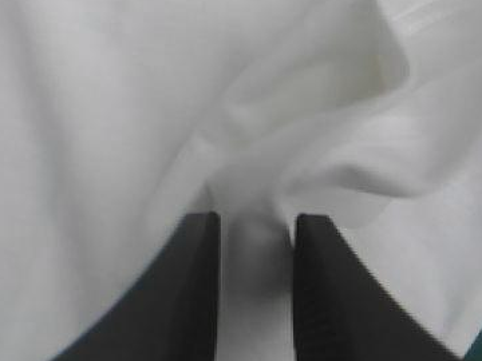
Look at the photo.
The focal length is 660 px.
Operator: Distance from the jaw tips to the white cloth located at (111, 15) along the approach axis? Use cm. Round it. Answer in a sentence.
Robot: The forward offset of the white cloth from the gripper's fingertips along the gripper's pointing direction is 9 cm.
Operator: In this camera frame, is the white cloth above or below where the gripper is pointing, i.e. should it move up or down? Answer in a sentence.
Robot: Aiming the end effector at the white cloth requires, in the camera image, a move up.
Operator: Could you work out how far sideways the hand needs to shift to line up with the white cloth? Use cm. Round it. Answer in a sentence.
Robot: I need to move sideways to line up with the white cloth, and the move is 4 cm to the left.
